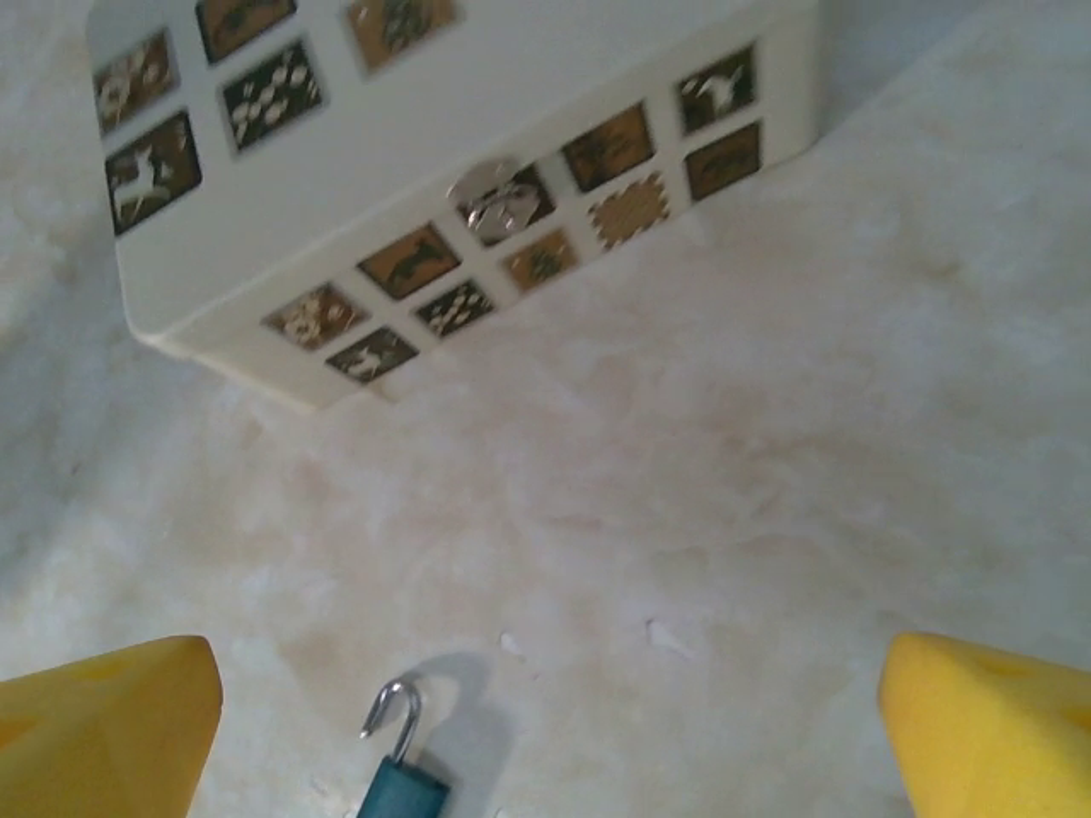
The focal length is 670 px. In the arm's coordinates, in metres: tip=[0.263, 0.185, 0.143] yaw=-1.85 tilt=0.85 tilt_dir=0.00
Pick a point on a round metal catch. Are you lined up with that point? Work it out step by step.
Round metal catch: at (495, 201)
Spot straight below the gripper: (676, 667)
Error right in the image ≈ -0.037 m
Error up in the image ≈ 0.137 m
Image right, in the arm's axes = (cos(yaw), sin(yaw)) = (cos(-1.85), sin(-1.85)) = (-0.276, -0.961)
Image up, in the arm's axes = (-sin(yaw), cos(yaw)) = (0.961, -0.276)
Move = error right × image right + error up × image up = -0.037 × (-0.276, -0.961) + 0.137 × (0.961, -0.276) = (0.142, -0.002) m
Goal = tip + move = (0.263, 0.185) + (0.142, -0.002) = (0.405, 0.183) m
Distance to move = √(0.142² + (-0.002)²) = 0.142 m
Lined up (within 0.02 m)? 0.142 ≥ 0.02, so no
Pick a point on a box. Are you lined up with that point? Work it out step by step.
Box: at (513, 103)
Spot straight below the gripper: (676, 667)
Error right in the image ≈ -0.022 m
Error up in the image ≈ 0.150 m
Image right, in the arm's axes = (cos(yaw), sin(yaw)) = (cos(-1.85), sin(-1.85)) = (-0.276, -0.961)
Image up, in the arm's axes = (-sin(yaw), cos(yaw)) = (0.961, -0.276)
Move = error right × image right + error up × image up = -0.022 × (-0.276, -0.961) + 0.150 × (0.961, -0.276) = (0.150, -0.020) m
Goal = tip + move = (0.263, 0.185) + (0.150, -0.020) = (0.413, 0.165) m
Distance to move = √(0.150² + (-0.020)²) = 0.151 m
Lined up (within 0.02 m)? 0.151 ≥ 0.02, so no
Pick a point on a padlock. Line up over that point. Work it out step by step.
Padlock: at (403, 776)
Spot straight below the gripper: (676, 667)
Error right in the image ≈ -0.087 m
Error up in the image ≈ -0.032 m
Image right, in the arm's axes = (cos(yaw), sin(yaw)) = (cos(-1.85), sin(-1.85)) = (-0.276, -0.961)
Image up, in the arm's axes = (-sin(yaw), cos(yaw)) = (0.961, -0.276)
Move = error right × image right + error up × image up = -0.087 × (-0.276, -0.961) + (-0.032) × (0.961, -0.276) = (-0.007, 0.092) m
Goal = tip + move = (0.263, 0.185) + (-0.007, 0.092) = (0.256, 0.277) m
Distance to move = √((-0.007)² + 0.092²) = 0.092 m
Lined up before the move (within 0.02 m)? 0.092 ≥ 0.02, so no
